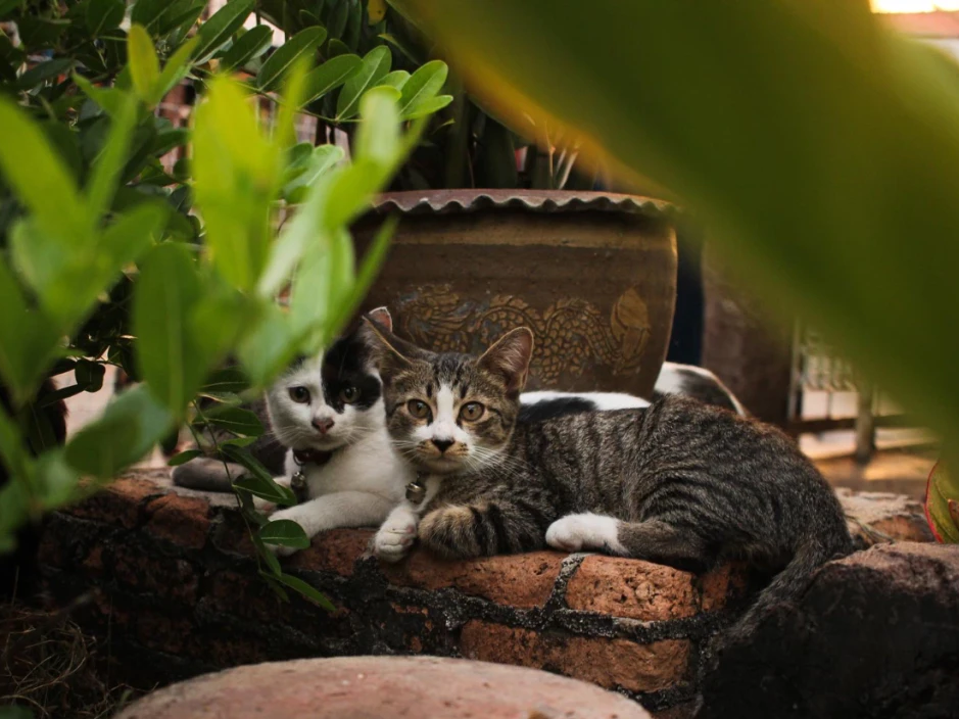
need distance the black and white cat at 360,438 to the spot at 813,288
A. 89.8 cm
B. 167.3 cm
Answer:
A
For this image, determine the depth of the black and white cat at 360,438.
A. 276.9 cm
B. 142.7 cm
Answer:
B
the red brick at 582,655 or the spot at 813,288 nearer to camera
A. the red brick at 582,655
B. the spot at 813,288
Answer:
B
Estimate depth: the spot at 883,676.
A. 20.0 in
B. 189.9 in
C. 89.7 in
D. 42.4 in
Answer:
D
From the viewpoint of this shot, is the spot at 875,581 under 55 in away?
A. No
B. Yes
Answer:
B
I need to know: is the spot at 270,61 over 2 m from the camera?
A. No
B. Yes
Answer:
A
